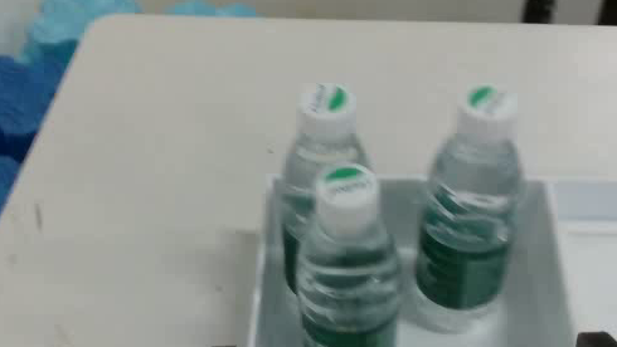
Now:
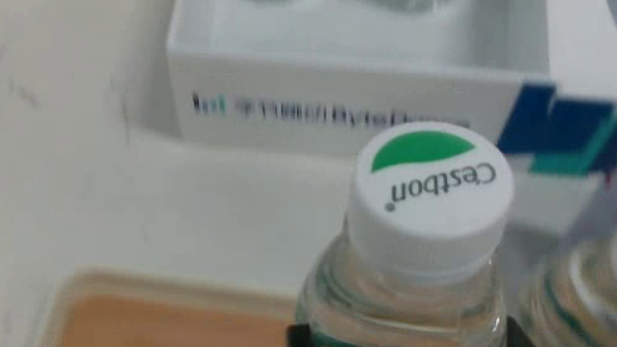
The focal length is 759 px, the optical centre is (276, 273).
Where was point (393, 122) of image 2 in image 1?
out of view
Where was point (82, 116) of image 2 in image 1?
out of view
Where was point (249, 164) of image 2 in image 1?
out of view
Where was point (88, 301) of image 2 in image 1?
out of view
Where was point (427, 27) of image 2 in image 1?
out of view
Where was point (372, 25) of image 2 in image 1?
out of view
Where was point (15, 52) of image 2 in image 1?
out of view
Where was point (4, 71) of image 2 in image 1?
out of view
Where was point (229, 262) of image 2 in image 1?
out of view
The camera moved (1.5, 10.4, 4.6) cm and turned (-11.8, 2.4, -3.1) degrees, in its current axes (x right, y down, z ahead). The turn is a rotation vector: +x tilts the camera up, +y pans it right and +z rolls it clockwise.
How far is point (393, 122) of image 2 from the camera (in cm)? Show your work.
Match in image 1: out of view, so can't triangulate
Estimated depth ≈ 40.6 cm
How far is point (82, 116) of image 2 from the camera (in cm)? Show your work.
Match in image 1: out of view, so can't triangulate
Estimated depth ≈ 44.2 cm
